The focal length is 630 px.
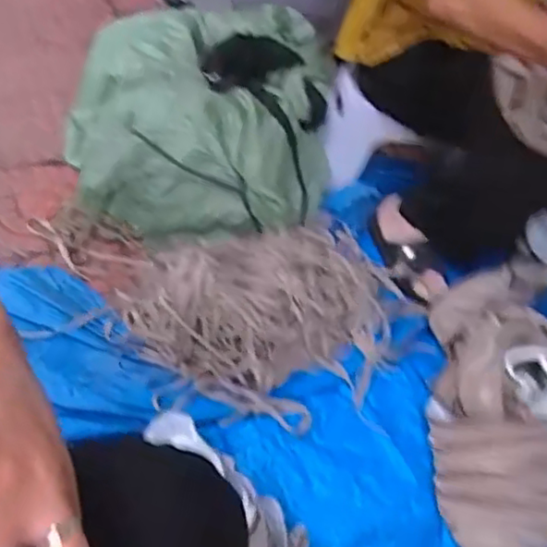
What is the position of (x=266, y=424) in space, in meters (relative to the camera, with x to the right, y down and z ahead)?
(-0.011, 0.220, 0.933)

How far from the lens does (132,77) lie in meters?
1.15

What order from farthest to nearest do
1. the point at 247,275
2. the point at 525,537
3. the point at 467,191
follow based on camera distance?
the point at 467,191 > the point at 247,275 > the point at 525,537

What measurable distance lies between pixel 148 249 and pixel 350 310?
393 millimetres

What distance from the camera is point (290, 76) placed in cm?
131.4

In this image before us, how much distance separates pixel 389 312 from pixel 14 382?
0.88 metres

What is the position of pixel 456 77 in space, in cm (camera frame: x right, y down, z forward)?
(30.0, -32.2, 105.4)

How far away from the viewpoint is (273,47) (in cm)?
130.5

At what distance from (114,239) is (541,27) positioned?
785mm

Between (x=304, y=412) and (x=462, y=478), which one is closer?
(x=462, y=478)

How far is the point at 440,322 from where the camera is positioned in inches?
40.23

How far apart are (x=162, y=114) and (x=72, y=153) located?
0.19 meters

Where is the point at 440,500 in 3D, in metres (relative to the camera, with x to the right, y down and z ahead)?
(0.214, 0.292, 0.838)

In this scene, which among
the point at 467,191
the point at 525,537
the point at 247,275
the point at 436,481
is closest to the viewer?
the point at 525,537

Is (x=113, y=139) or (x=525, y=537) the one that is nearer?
(x=525, y=537)

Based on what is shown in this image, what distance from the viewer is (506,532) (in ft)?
2.55

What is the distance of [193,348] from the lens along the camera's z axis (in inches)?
38.02

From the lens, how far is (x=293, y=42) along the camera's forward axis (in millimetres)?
1336

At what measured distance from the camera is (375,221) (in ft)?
4.11

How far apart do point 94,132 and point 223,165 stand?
25.0 cm

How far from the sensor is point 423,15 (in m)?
1.02

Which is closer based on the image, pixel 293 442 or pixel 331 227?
pixel 293 442

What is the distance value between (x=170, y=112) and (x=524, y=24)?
0.59 metres
